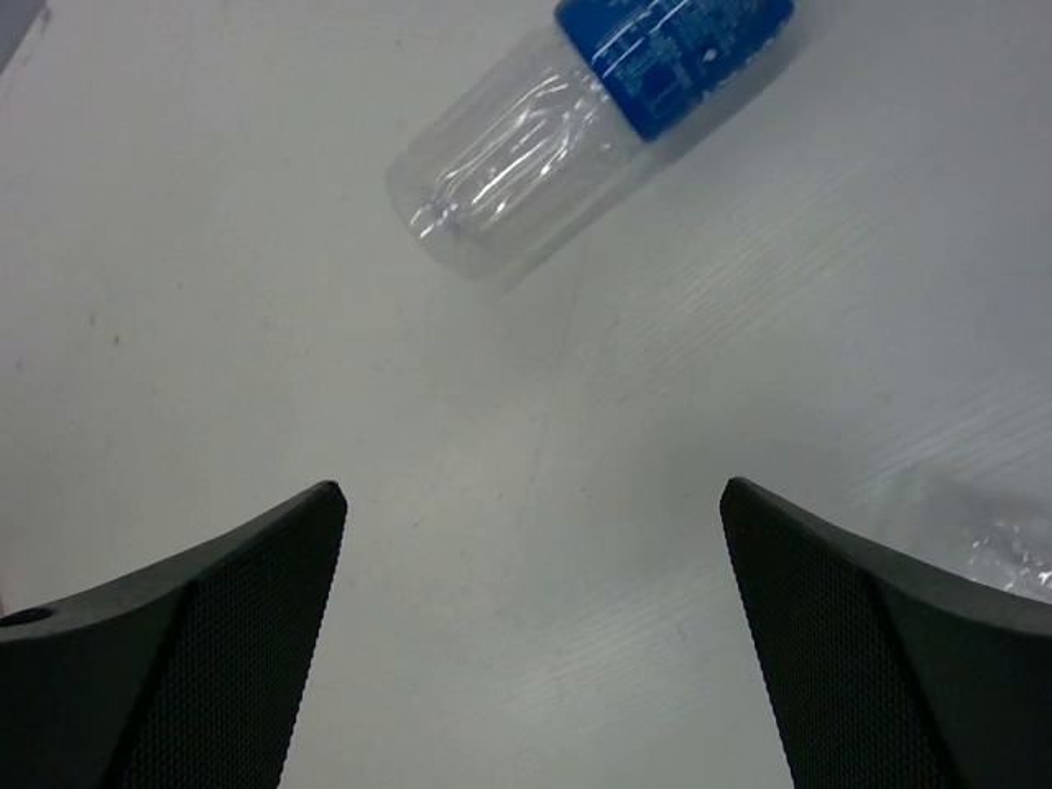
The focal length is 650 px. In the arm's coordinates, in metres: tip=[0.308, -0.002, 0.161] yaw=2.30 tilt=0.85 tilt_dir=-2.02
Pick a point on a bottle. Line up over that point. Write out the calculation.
Bottle: at (498, 181)
Spot straight below the gripper: (674, 412)
Gap right in the picture ≈ -0.085 m
Gap up in the picture ≈ 0.107 m
Picture right, in the arm's axes = (cos(yaw), sin(yaw)) = (cos(2.30), sin(2.30)) = (-0.666, 0.746)
Picture up, in the arm's axes = (-sin(yaw), cos(yaw)) = (-0.746, -0.666)
Move = gap right · picture right + gap up · picture up = -0.085 · (-0.666, 0.746) + 0.107 · (-0.746, -0.666) = (-0.023, -0.135) m
Goal = tip + move = (0.308, -0.002) + (-0.023, -0.135) = (0.285, -0.137) m
Length of the move = √((-0.023)² + (-0.135)²) = 0.137 m
Lined up before moving (within 0.02 m)? 0.137 ≥ 0.02, so no
